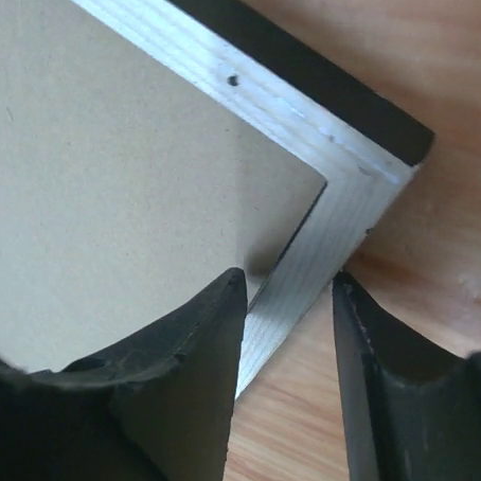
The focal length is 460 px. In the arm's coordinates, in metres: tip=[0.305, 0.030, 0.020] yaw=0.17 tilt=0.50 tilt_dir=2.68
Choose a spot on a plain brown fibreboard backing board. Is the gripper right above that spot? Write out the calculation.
Plain brown fibreboard backing board: at (72, 190)
Spot straight below the gripper: (288, 280)
Error right in the image ≈ -0.098 m
Error up in the image ≈ 0.010 m
Image right, in the arm's axes = (cos(yaw), sin(yaw)) = (cos(0.17), sin(0.17)) = (0.986, 0.169)
Image up, in the arm's axes = (-sin(yaw), cos(yaw)) = (-0.169, 0.986)
Move = error right × image right + error up × image up = -0.098 × (0.986, 0.169) + 0.010 × (-0.169, 0.986) = (-0.098, -0.007) m
Target = tip + move = (0.305, 0.030) + (-0.098, -0.007) = (0.207, 0.023) m
Distance to move = √((-0.098)² + (-0.007)²) = 0.098 m
Lined up (within 0.02 m)? 0.098 ≥ 0.02, so no
